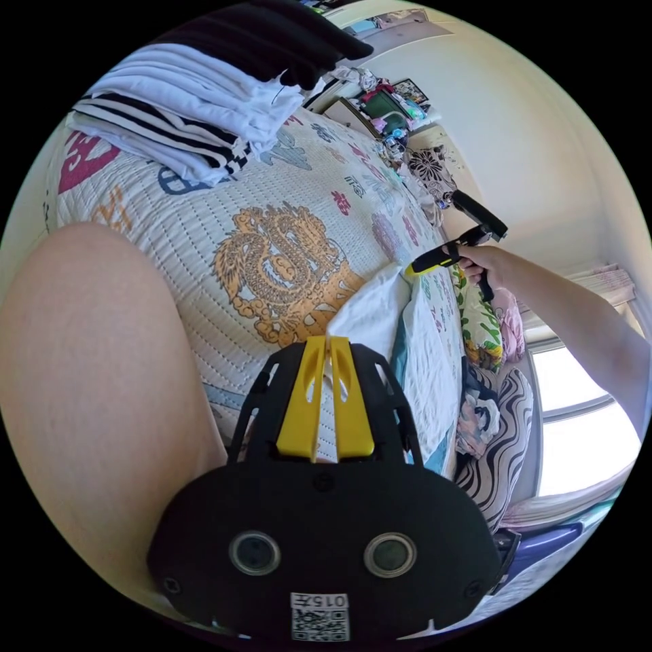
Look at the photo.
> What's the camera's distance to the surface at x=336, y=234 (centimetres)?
23.2
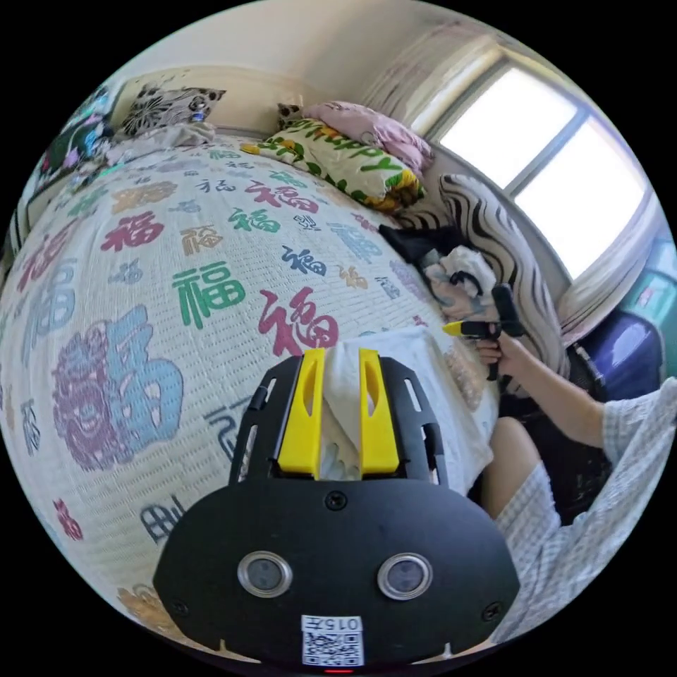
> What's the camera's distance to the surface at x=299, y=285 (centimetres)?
28.3
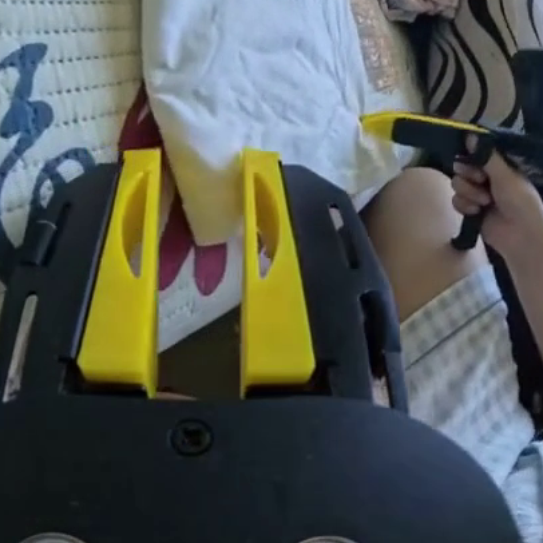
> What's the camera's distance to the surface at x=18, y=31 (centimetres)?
9.4
